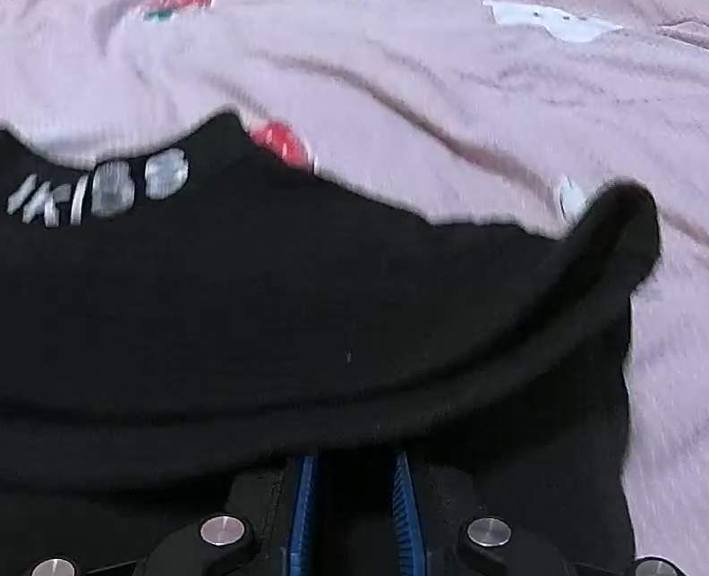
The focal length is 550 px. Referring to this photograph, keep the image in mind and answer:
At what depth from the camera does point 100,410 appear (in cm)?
13.9

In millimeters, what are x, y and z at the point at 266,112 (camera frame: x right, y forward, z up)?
(-43, 259, 87)

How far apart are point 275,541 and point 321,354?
7.0 centimetres

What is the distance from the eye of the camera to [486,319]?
0.134 meters

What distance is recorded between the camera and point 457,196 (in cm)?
21.1

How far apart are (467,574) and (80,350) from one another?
13.5cm

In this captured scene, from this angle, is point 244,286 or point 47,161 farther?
point 47,161

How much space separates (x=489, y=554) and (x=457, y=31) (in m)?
0.310

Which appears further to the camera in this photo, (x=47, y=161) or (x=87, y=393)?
(x=47, y=161)

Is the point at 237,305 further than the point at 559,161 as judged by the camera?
No

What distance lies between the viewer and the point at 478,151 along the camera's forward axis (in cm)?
22.6

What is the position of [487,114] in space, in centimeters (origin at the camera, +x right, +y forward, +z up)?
(6.3, 24.4, 8.2)

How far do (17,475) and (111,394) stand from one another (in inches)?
1.50

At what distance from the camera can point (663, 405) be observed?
0.482ft

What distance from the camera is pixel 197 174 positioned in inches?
8.31

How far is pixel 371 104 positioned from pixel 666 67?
0.192m

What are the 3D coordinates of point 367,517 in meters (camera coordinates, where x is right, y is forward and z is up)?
(0.003, 0.115, -0.051)

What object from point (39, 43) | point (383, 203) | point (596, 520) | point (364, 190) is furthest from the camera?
point (39, 43)

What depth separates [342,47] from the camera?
0.296 meters

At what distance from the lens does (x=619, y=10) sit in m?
0.333

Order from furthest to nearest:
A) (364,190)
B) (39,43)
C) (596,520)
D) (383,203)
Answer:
(39,43), (364,190), (383,203), (596,520)

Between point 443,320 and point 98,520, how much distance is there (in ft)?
0.345

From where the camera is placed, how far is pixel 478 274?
0.519 ft
